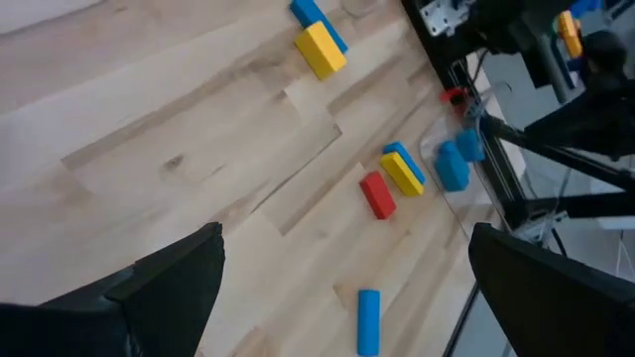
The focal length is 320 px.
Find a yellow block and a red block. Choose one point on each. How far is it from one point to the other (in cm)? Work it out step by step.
Yellow block: at (318, 48), depth ≈ 38.4 cm
Red block: at (373, 184), depth ≈ 43.0 cm
Gap in the image plane ≈ 18.0 cm
Depth gap = 43.0 − 38.4 = 4.6 cm
Straight-line distance = √(gap in the image plane² + depth gap²) = √(18.0² + 4.6²) = 18.6 cm
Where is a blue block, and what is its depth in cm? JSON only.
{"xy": [369, 296], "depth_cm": 39.7}
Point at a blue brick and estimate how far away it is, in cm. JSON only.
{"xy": [393, 148], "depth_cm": 45.6}
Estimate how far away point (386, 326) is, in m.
0.425
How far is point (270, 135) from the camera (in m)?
0.360
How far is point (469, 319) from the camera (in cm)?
54.2
